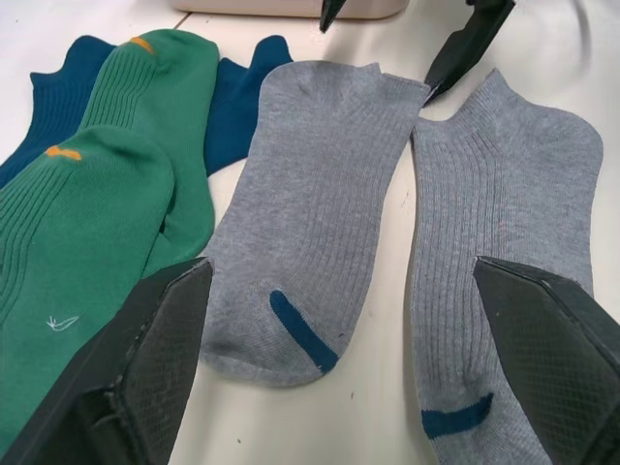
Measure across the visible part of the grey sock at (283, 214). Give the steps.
Real size ≈ 7.8 cm
Edges: (233, 199), (376, 242)
Apparent size = √((376 - 233)² + (242 - 199)²) = 149 px
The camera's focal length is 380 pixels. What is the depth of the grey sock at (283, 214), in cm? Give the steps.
Depth = focal length × real size / apparent size = 380 × 7.8 / 149 = 19.9 cm
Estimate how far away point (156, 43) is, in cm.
26.7
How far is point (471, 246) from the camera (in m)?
0.17
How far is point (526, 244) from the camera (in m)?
0.17
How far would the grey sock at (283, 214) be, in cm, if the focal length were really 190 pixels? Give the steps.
Depth = focal length × real size / apparent size = 190 × 7.8 / 149 = 9.9 cm
